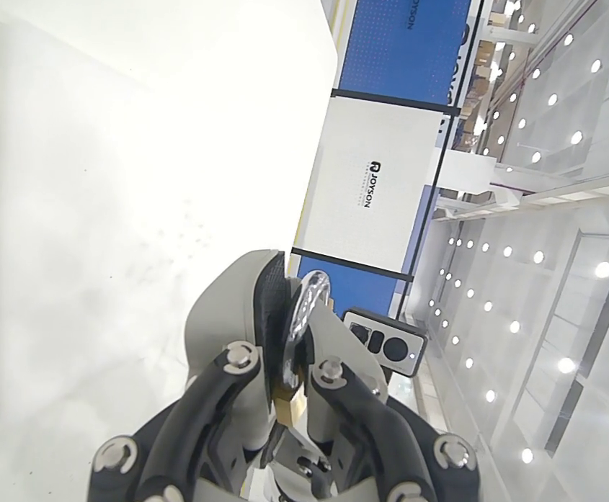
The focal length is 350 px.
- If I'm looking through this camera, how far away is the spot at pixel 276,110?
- 17.4 in.
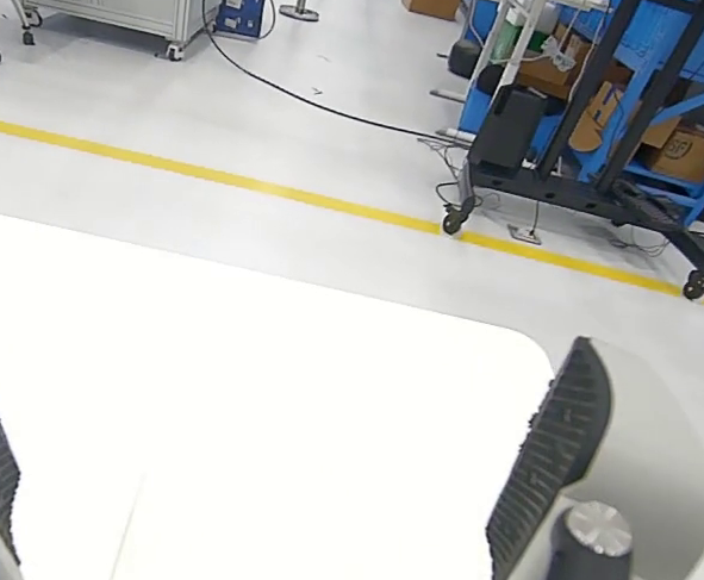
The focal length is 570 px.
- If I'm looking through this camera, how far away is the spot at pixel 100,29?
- 128.1 in.
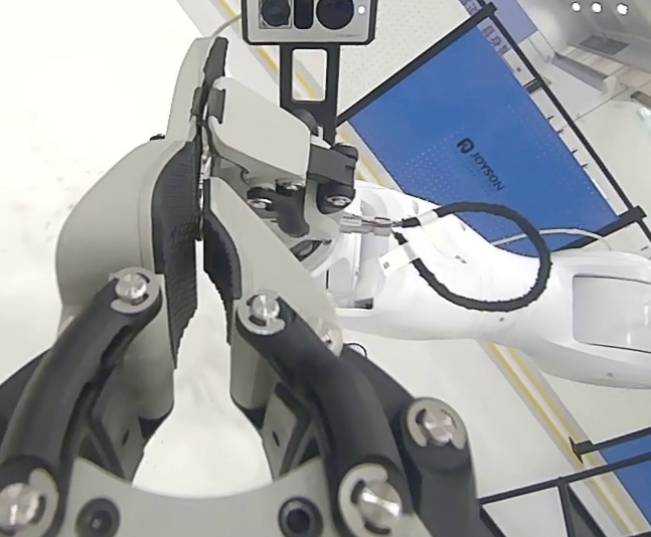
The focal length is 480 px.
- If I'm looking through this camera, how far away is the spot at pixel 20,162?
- 12.1 in.
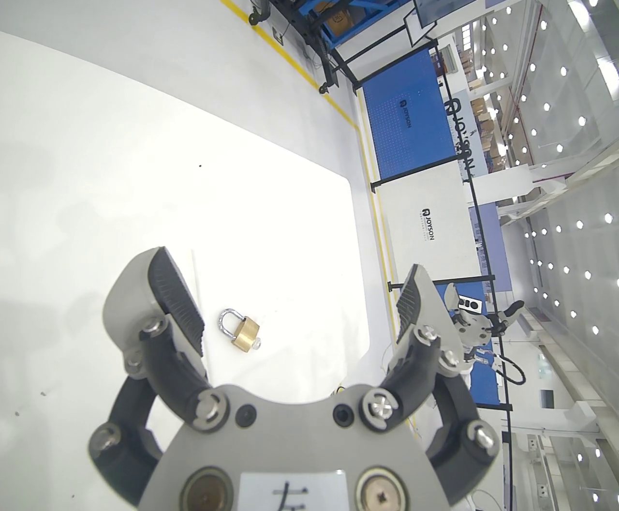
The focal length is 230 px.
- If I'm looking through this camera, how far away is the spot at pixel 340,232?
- 27.4 in.
